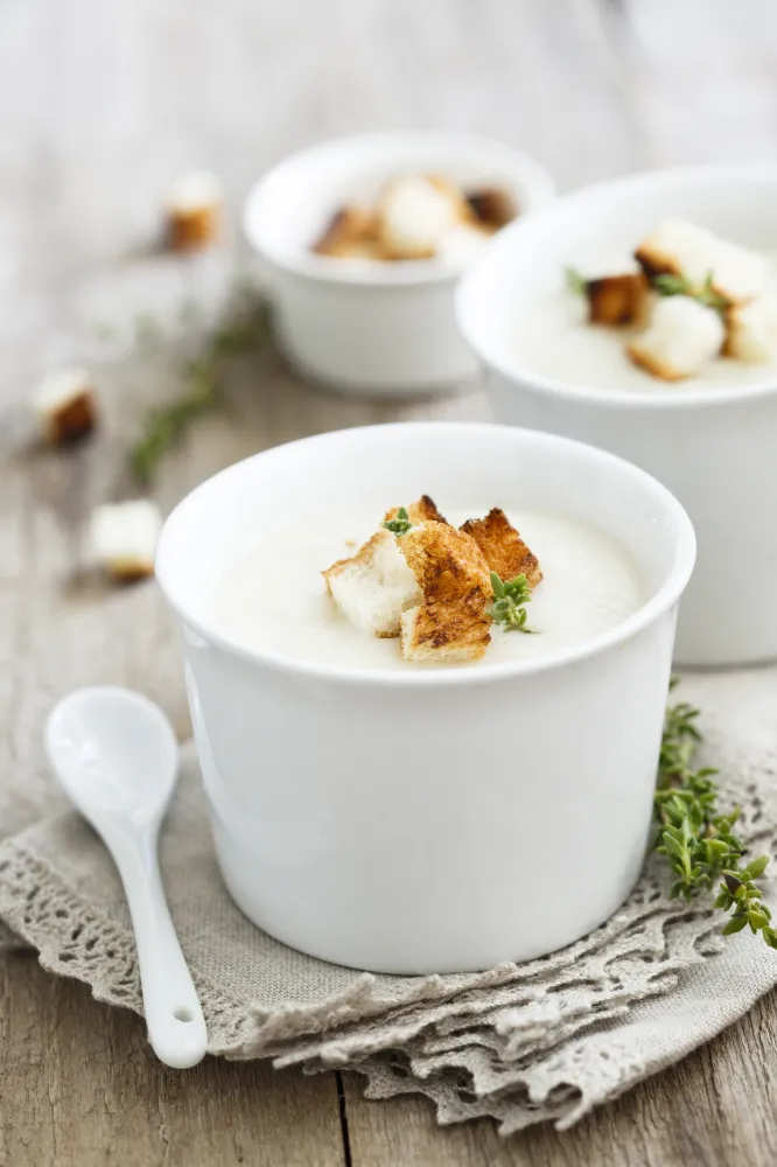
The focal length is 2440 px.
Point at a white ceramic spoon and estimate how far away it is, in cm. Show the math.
Location: (130, 820)
Endpoints: (98, 691), (186, 1066)
Apparent size = √((186 − 98)² + (1066 − 691)²) = 385 px
True size ≈ 7.3 cm
Depth = focal length × true size ÷ apparent size = 2440 × 7.3 ÷ 385 = 46.3 cm
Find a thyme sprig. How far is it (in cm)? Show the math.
Location: (197, 377)
Endpoints: (134, 473), (253, 293)
Apparent size = √((253 − 134)² + (473 − 293)²) = 216 px
True size ≈ 5.9 cm
Depth = focal length × true size ÷ apparent size = 2440 × 5.9 ÷ 216 = 66.6 cm
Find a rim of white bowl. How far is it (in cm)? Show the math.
Location: (448, 673)
Endpoints: (163, 589), (695, 552)
Apparent size = √((695 − 163)² + (589 − 552)²) = 533 px
True size ≈ 8.6 cm
Depth = focal length × true size ÷ apparent size = 2440 × 8.6 ÷ 533 = 39.4 cm
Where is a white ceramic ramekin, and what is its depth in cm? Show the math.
Location: (422, 745)
Endpoints: (427, 969), (432, 427)
Apparent size = √((432 − 427)² + (969 − 427)²) = 542 px
True size ≈ 9.1 cm
Depth = focal length × true size ÷ apparent size = 2440 × 9.1 ÷ 542 = 41.0 cm
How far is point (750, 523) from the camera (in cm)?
48.2
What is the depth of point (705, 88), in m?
0.844
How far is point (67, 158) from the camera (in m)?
0.829
